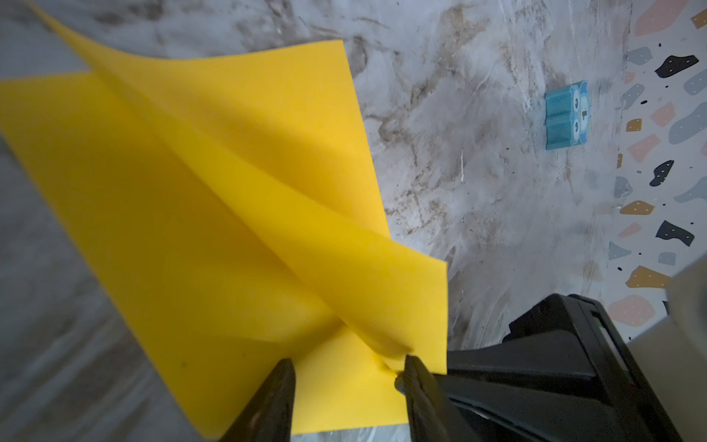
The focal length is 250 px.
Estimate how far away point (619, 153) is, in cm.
47.5
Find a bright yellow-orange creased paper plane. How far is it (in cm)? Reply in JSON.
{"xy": [249, 273], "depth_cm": 8.5}
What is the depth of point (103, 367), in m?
0.066
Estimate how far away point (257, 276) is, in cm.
8.6
